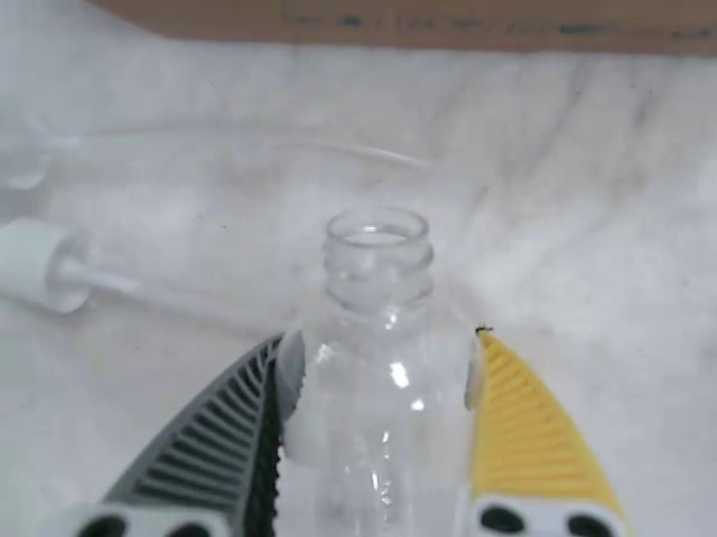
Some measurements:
> I want the depth gap: how far behind the spot at [364, 92] is the spot at [667, 499]?
about 1.3 in
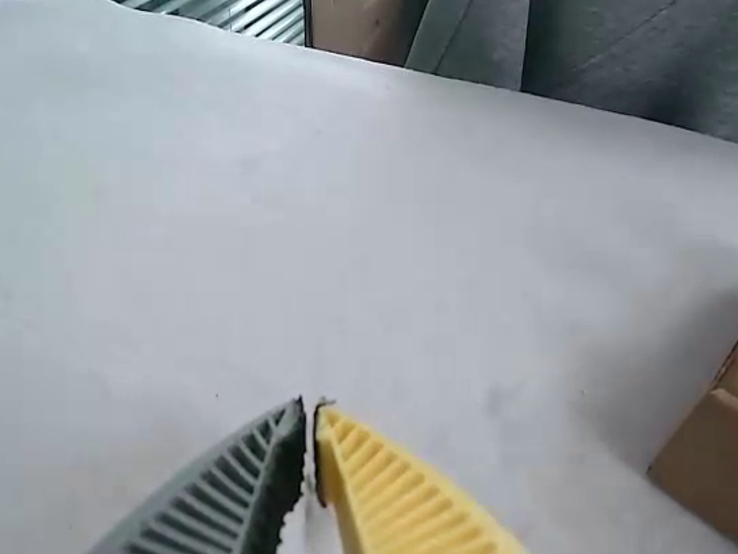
> I want the depth gap: how far behind the box at [727, 469] is the spot at [202, 287]?
about 2.3 in
